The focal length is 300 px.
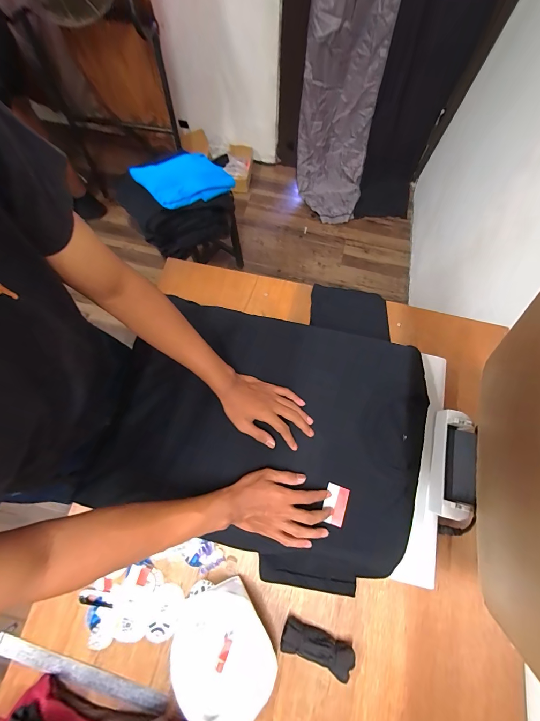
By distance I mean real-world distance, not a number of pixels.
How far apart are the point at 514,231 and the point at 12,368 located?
1.718m

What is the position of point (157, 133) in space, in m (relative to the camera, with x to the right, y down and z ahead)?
(-0.554, -1.130, 1.464)

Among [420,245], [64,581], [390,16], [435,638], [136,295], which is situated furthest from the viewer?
[420,245]

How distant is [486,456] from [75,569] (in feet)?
1.968

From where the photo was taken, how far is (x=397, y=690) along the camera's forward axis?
1.805 feet

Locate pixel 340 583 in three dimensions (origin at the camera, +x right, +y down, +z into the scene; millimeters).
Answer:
(135, 420, 589)

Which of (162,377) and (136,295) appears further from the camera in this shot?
(162,377)

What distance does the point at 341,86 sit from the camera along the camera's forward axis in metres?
1.381

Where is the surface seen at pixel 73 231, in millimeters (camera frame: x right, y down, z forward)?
(-212, -140, 326)

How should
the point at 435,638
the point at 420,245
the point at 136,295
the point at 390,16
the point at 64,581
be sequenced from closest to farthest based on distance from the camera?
the point at 64,581 → the point at 136,295 → the point at 435,638 → the point at 390,16 → the point at 420,245

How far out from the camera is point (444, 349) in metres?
0.729

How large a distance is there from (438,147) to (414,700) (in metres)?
2.261

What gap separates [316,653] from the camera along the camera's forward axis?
1.779 ft

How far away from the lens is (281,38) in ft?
4.278

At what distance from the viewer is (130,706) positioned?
1.803 ft

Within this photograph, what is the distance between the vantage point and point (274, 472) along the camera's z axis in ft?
1.750

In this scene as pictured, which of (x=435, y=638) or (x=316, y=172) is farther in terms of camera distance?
(x=316, y=172)

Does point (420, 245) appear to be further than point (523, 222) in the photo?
Yes

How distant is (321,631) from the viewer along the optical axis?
0.574 m

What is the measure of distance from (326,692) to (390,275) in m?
1.693

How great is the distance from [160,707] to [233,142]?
2253 millimetres

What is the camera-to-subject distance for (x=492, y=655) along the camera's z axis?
22.49 inches

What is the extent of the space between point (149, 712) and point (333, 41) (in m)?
2.120
